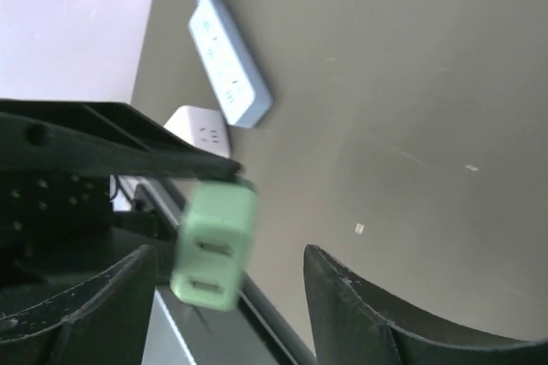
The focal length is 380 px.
Pulled directly away from the camera, would the pale blue strip lead the way ahead of the green adapter?
Yes.
If objects were handed over in order from the top of the image to the bottom, which of the green adapter or the pale blue strip would be handed over first?
The pale blue strip.
